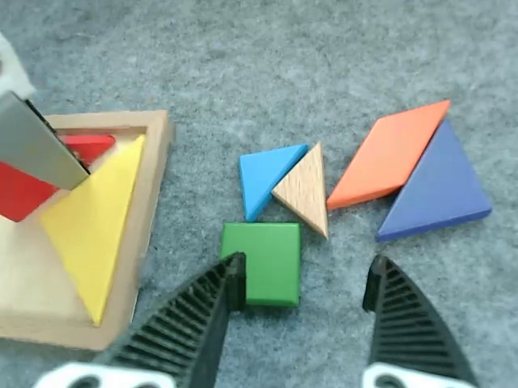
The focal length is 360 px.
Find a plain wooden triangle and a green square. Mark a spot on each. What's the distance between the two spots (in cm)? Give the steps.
Plain wooden triangle: pixel (301, 190), depth: about 16.3 cm
Green square: pixel (270, 246), depth: about 15.6 cm
Offset in the image plane: about 2.8 cm
Depth offset = 16.3 - 15.6 = 0.7 cm
Total distance = sqrt(offset in the image plane^2 + depth offset^2) = sqrt(2.8^2 + 0.7^2) = 2.9 cm
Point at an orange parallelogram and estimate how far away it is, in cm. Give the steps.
Location: (384, 162)
Edges: (364, 139), (412, 169)
Size in the image = sqrt((412 - 364)^2 + (169 - 139)^2) = 57 px
Actual size: about 2.5 cm
Distance from the camera = focal length * actual size / size in the image = 360 * 2.5 / 57 = 15.8 cm
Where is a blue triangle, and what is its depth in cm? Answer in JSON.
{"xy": [443, 194], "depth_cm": 14.9}
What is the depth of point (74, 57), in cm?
24.3
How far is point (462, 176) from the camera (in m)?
0.150
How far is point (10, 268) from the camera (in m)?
0.186
